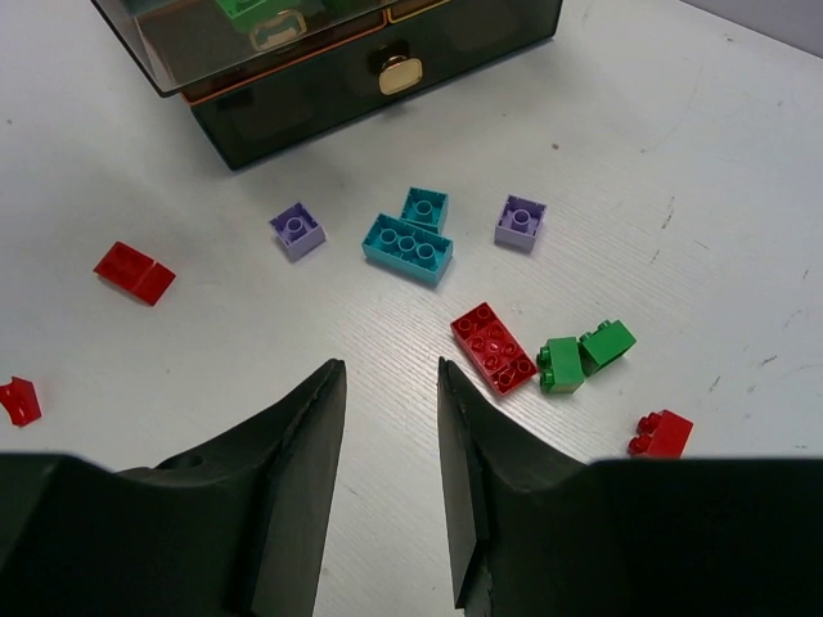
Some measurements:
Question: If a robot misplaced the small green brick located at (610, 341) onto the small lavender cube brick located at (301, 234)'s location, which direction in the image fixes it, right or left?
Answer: Right.

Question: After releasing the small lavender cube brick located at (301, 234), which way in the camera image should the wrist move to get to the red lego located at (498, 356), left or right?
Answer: Right.

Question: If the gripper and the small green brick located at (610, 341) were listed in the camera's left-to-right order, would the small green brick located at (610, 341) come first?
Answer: No.

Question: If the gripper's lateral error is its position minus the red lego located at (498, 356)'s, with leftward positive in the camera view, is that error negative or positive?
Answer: Positive.

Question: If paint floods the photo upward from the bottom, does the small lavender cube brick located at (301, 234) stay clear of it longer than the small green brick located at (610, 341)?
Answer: Yes.

